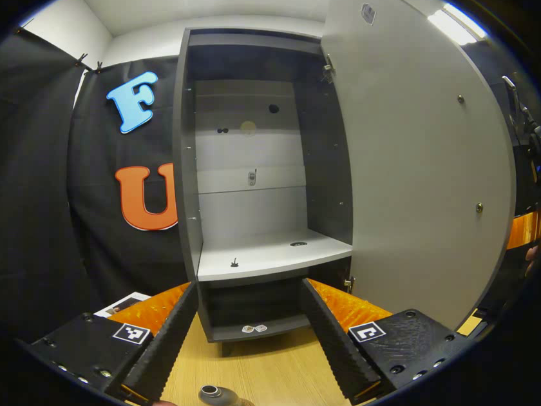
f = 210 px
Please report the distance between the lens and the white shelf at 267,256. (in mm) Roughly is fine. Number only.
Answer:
435
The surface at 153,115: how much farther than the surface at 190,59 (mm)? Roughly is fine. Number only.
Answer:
333
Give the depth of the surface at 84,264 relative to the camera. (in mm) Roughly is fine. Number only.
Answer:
581
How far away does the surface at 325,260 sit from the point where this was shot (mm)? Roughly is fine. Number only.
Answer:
404
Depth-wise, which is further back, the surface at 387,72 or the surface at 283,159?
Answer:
surface at 283,159
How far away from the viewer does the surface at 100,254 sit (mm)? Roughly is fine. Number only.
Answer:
637
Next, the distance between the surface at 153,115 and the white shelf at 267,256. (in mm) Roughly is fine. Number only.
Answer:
799
